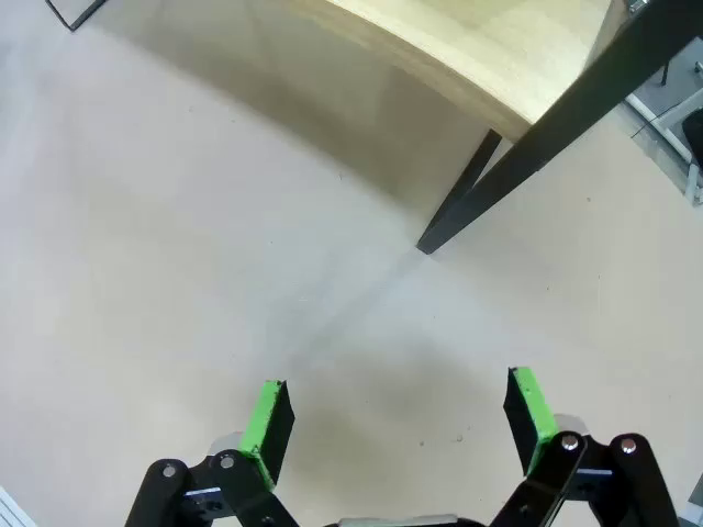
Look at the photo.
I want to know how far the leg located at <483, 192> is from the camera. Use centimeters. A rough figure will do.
~16 cm

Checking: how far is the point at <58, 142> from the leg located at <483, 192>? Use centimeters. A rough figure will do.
~30 cm

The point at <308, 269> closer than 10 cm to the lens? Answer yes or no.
no

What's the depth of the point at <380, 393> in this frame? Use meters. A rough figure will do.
~0.22 m

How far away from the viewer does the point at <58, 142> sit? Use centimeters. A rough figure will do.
~24 cm

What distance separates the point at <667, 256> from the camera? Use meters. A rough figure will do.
~0.23 m

